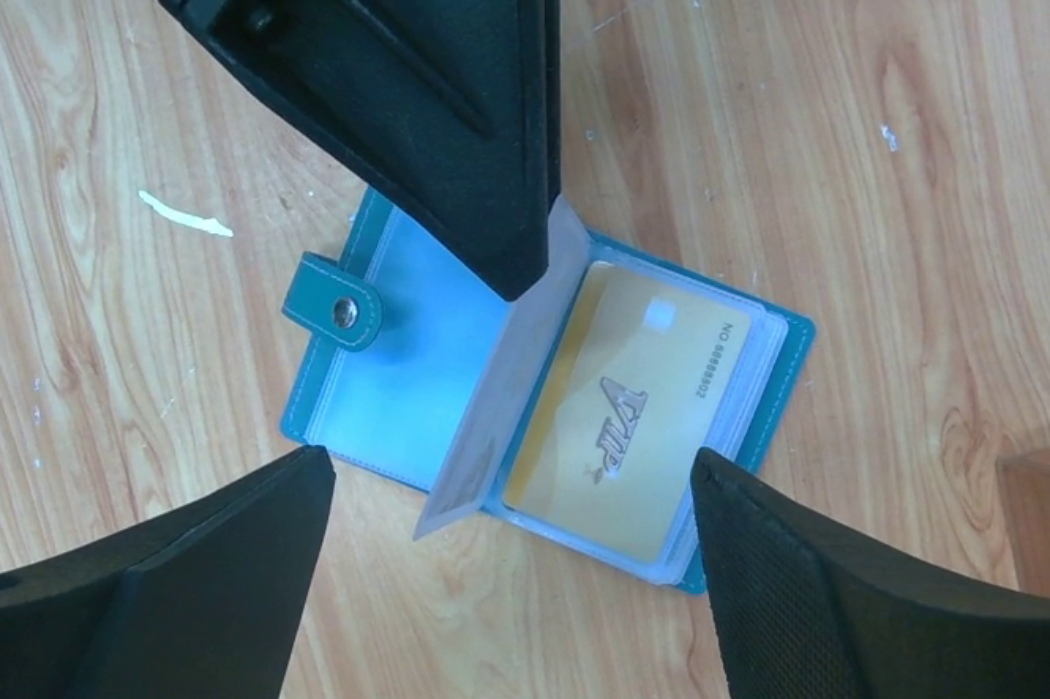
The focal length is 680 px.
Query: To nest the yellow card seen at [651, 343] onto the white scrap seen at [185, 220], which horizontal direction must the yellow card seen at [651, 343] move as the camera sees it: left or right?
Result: Left.
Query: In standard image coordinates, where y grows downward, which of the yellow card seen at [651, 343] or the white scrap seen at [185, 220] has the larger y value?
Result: The yellow card.
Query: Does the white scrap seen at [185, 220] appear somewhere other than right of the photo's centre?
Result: Yes.
